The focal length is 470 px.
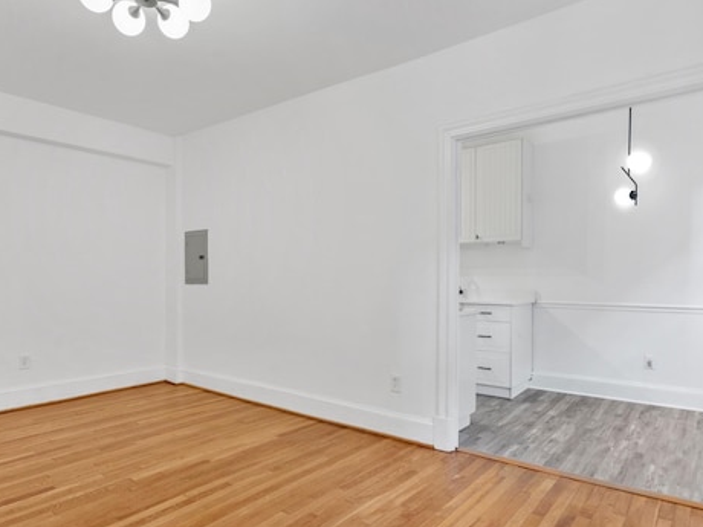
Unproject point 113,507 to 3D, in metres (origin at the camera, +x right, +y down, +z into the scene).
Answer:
(-1.20, 1.23, 2.21)

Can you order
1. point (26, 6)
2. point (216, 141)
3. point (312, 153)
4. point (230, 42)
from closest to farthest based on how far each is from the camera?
point (26, 6)
point (230, 42)
point (312, 153)
point (216, 141)

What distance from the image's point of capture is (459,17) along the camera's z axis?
2.88m

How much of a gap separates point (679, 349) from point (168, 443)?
4.39 m

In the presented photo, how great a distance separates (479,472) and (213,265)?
315cm

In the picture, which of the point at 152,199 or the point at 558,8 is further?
the point at 152,199

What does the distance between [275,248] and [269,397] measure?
4.46 ft

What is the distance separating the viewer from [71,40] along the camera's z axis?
2937mm

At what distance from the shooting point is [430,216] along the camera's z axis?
328 centimetres

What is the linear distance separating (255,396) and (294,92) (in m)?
2.74

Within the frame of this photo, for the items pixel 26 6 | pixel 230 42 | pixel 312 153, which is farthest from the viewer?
pixel 312 153

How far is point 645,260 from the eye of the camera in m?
4.61

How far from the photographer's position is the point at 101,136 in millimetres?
4449

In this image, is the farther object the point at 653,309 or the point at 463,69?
the point at 653,309

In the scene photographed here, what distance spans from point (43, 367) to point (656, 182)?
592cm

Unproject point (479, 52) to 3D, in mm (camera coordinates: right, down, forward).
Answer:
(813, -1365, 3131)

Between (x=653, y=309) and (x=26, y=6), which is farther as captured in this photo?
(x=653, y=309)

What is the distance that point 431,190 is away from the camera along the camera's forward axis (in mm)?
3281

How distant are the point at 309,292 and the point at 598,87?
2.44 meters

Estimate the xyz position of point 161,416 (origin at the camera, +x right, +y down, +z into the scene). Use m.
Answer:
(-1.61, 1.29, 3.77)

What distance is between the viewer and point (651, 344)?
4.53m

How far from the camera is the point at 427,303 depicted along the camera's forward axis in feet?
10.8

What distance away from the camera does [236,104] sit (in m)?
4.22
